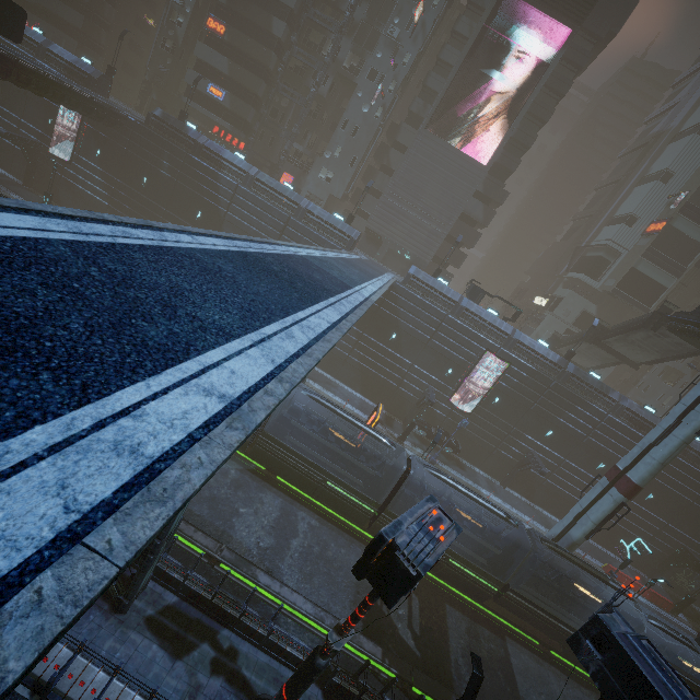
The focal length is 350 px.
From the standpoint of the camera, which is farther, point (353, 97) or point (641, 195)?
point (641, 195)

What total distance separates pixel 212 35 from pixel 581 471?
2465 inches

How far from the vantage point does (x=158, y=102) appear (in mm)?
45938

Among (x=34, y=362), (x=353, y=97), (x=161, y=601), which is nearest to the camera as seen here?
(x=34, y=362)

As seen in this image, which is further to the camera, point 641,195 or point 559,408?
point 641,195

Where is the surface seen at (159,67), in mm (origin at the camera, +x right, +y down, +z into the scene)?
(-23465, -34761, 43031)

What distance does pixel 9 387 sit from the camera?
2549mm

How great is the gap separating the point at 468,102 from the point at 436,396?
1906 inches

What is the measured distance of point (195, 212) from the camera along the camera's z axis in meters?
35.8

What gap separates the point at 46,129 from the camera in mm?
36406

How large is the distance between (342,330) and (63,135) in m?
45.9

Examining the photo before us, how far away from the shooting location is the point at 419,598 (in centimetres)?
1997

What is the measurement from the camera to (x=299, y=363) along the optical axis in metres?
5.51

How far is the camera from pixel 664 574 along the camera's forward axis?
3650 centimetres

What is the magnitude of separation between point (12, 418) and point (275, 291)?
628 cm

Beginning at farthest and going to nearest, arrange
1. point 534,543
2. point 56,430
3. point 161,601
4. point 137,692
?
point 534,543, point 161,601, point 137,692, point 56,430

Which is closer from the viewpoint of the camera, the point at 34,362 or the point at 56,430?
the point at 56,430

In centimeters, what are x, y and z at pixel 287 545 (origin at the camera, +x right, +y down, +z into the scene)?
(-331, 1027, 1841)

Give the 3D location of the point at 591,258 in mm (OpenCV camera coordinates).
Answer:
(34475, -13055, 50031)

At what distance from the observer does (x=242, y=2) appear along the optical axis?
3881 cm

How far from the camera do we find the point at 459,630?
19.6 meters

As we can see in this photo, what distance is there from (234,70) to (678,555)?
7053cm

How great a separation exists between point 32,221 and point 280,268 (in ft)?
21.0
